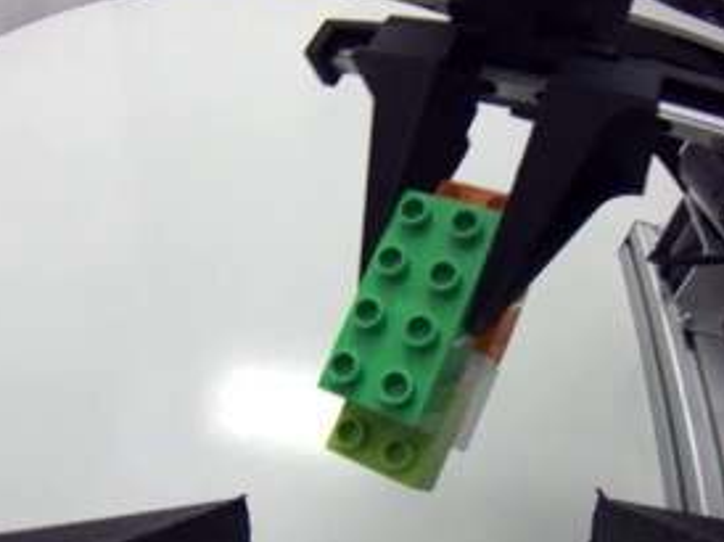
Operator: How long is the green brick near (400,350) from one end to the other?
Robot: ~6.1 cm.
Operator: Planning a pinch grasp: is the green brick near (400,350) narrower than the 1.2 cm finger gap?
Robot: No.
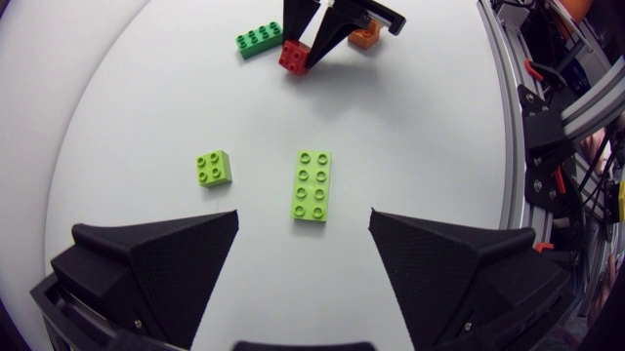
Operator: How long is the lime brick near (311,186) from one end to the other?
Robot: ~6.2 cm.
